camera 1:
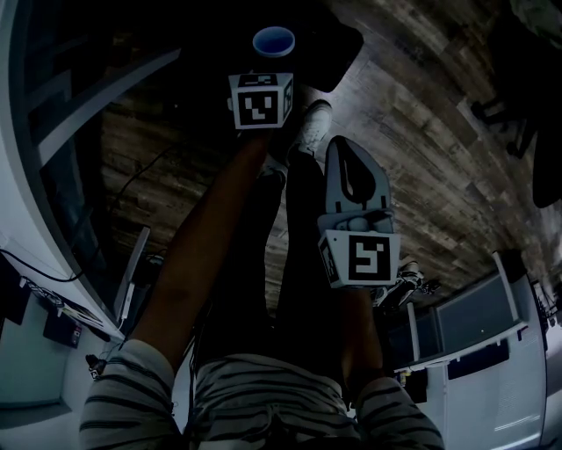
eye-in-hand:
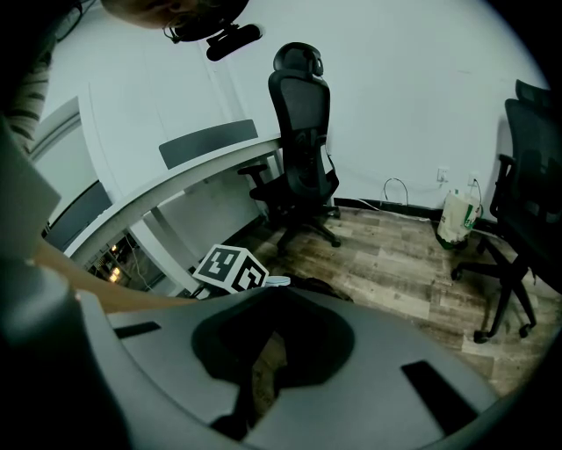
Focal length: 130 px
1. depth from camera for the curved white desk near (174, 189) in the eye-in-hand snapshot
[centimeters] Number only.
35.9
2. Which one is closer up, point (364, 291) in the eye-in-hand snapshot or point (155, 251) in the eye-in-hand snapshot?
point (155, 251) in the eye-in-hand snapshot
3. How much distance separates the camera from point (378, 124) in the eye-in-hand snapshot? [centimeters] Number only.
66.8
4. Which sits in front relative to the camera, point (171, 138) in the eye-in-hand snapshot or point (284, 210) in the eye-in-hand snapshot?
point (171, 138) in the eye-in-hand snapshot
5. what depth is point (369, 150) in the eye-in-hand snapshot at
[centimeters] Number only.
81.9
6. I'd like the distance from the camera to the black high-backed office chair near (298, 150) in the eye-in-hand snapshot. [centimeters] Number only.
64.0
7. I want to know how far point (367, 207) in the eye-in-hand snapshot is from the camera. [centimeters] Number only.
109.4
